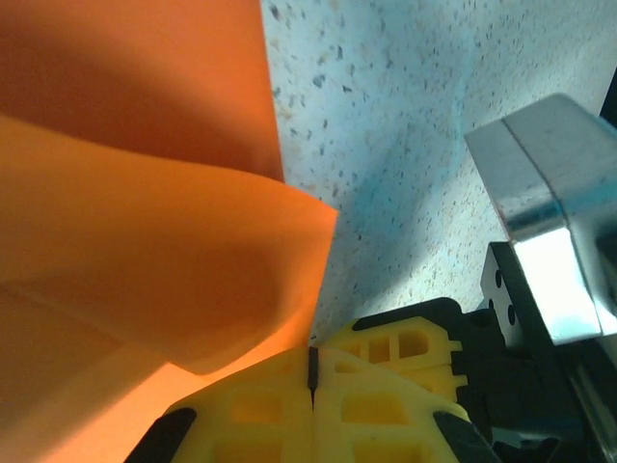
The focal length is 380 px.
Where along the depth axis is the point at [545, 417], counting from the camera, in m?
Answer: 0.091
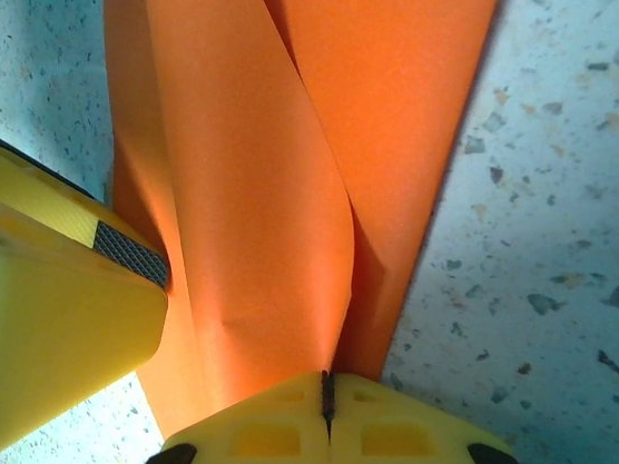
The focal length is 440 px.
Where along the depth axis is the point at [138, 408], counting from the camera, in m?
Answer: 0.151
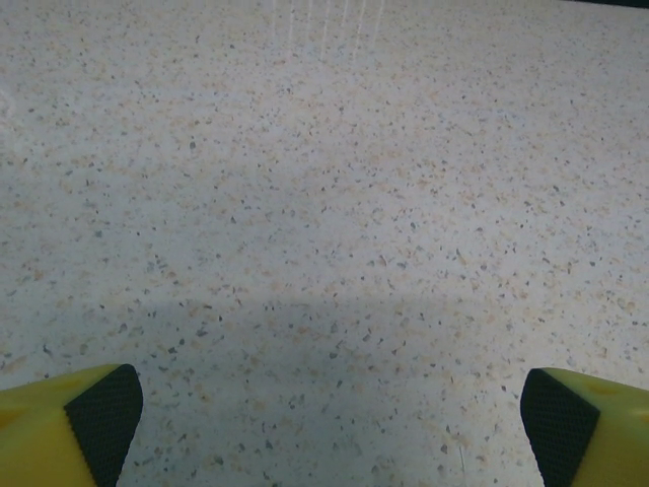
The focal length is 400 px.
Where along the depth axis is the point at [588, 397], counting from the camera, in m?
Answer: 0.073
